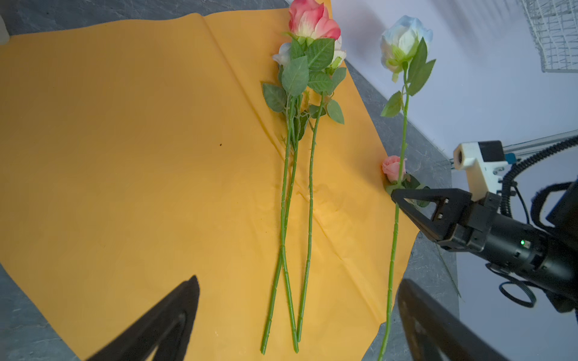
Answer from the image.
Is the paper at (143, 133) positioned less than 500 millimeters from the arm's fingertips? yes
